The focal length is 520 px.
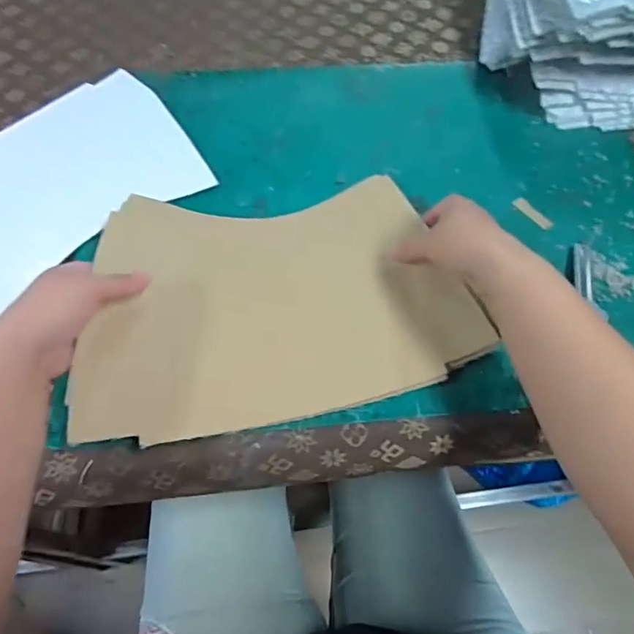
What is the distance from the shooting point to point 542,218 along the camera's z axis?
0.516m

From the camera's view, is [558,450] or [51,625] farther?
[51,625]

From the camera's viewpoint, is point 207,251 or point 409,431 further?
point 207,251

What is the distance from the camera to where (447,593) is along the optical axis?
481mm

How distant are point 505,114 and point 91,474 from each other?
56.5 cm

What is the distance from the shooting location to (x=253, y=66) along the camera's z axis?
641 millimetres

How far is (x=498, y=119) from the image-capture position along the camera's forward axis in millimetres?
591

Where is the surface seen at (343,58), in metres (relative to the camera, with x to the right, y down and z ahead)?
(0.033, -0.321, 0.649)

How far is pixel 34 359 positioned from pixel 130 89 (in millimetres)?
383

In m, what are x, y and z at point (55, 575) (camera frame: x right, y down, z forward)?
(-0.503, 0.498, 0.986)

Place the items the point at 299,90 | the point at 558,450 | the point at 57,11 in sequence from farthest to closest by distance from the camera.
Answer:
the point at 57,11, the point at 299,90, the point at 558,450

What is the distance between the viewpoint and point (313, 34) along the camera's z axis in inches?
26.47

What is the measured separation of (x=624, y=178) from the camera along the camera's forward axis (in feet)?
1.795

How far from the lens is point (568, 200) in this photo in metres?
0.530

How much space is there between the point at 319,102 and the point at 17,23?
407 millimetres

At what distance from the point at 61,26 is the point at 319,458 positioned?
633 mm

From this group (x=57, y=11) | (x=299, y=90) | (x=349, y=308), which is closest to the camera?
(x=349, y=308)

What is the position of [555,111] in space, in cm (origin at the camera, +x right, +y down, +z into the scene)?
(26.9, -23.1, 58.3)

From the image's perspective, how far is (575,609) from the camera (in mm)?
1017

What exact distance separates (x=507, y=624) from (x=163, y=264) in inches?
18.02

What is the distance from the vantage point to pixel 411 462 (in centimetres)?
43.6

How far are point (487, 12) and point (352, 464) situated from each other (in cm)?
56.9
